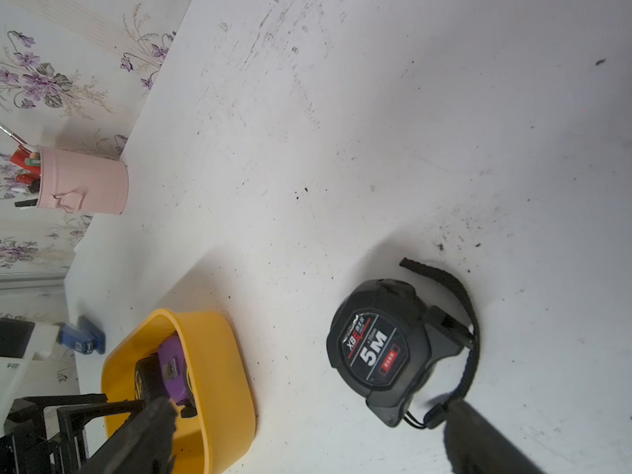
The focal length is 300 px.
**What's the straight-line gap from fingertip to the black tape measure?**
9.2 cm

